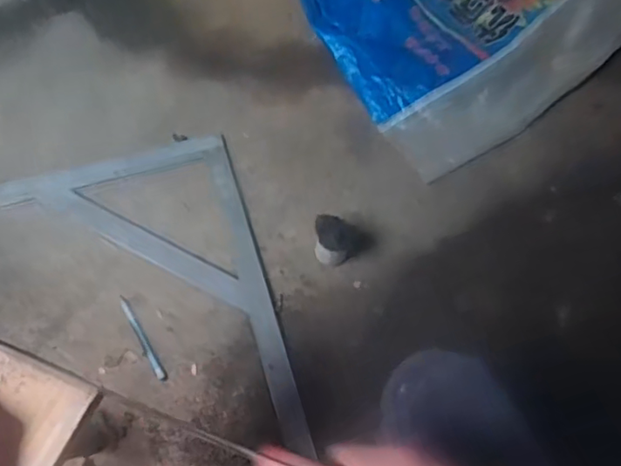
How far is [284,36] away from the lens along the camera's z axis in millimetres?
1148

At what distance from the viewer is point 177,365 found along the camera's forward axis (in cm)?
91.9

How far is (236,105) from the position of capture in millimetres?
1098

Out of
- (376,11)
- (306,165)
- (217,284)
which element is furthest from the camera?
(376,11)

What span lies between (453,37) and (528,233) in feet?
1.378

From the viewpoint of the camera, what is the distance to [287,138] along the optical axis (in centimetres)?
108.1

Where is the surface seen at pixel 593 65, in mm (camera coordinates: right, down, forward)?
(543, -322, 1144)

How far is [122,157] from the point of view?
105.6 cm

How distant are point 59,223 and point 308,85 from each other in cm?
50.9

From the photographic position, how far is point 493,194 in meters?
1.012

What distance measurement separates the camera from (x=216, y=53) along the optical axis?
1.135 meters

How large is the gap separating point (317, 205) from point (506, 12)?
1.829 feet

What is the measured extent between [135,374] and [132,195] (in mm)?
317

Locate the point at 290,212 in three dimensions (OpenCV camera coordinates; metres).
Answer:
(-0.036, -0.037, 1.027)

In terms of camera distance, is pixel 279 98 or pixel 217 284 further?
pixel 279 98

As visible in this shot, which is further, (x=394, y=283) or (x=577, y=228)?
(x=577, y=228)

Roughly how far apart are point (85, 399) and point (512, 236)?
2.559 feet

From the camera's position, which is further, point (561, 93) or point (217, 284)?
point (561, 93)

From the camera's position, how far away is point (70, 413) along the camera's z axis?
0.432 m

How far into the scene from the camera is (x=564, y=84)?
111.1 centimetres

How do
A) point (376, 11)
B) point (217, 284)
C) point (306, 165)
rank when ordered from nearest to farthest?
1. point (217, 284)
2. point (306, 165)
3. point (376, 11)

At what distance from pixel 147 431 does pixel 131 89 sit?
0.606 meters

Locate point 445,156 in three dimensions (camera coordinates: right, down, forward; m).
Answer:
(0.240, -0.137, 1.058)
